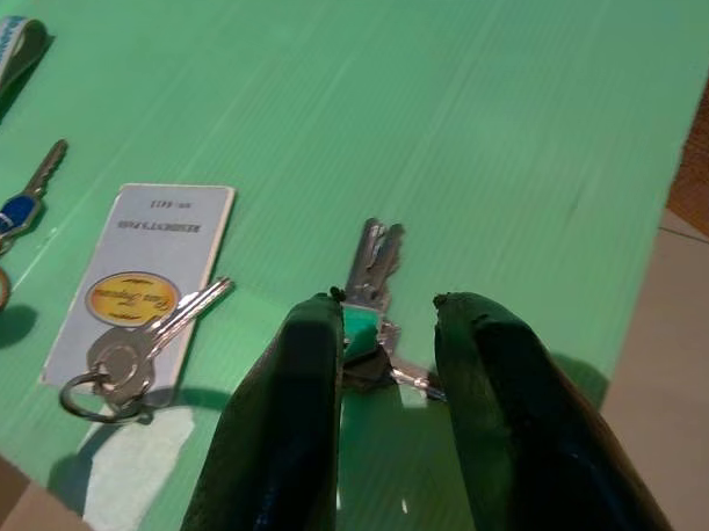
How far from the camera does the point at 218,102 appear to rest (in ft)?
0.643

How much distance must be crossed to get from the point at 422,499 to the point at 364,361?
3.9cm

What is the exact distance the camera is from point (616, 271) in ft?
0.446

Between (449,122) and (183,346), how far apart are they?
11.9 centimetres

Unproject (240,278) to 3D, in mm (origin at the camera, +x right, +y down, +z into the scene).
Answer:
(-39, 5, 161)

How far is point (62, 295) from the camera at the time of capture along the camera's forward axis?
0.569 ft

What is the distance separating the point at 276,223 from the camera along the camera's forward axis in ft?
0.548

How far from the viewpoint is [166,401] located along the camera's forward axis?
0.145 m

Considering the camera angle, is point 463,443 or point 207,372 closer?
point 463,443

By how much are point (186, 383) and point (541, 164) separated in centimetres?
13.5

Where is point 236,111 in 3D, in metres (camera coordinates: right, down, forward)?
(-0.049, -0.063, 0.192)

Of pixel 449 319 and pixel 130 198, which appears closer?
pixel 449 319

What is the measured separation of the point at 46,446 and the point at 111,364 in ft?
0.110

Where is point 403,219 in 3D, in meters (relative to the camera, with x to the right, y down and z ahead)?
(0.016, -0.015, 0.157)

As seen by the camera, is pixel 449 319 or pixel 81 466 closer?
pixel 449 319

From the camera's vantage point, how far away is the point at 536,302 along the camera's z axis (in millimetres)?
138

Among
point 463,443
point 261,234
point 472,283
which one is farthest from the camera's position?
point 261,234

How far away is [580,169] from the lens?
150 mm

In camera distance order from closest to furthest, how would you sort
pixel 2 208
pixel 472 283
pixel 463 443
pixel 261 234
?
pixel 463 443 < pixel 472 283 < pixel 261 234 < pixel 2 208

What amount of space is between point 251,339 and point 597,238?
0.111 meters

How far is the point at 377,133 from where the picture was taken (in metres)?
0.173

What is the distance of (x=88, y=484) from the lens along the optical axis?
14.3cm

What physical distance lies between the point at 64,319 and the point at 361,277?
10.9 cm
